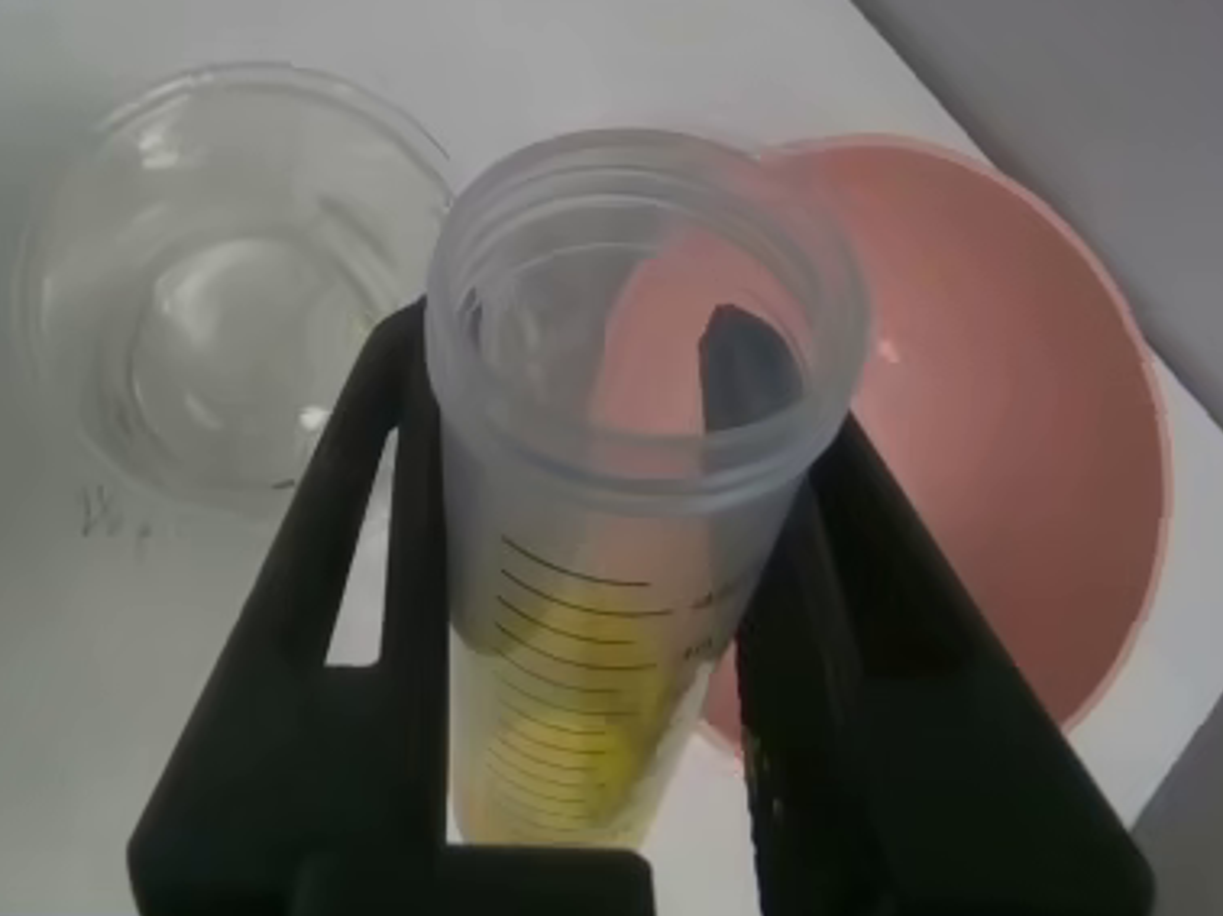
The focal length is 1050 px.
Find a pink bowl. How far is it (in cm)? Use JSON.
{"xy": [1007, 409], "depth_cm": 28.0}
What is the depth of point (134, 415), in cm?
26.6
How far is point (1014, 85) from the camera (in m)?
0.31
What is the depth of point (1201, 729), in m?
0.34
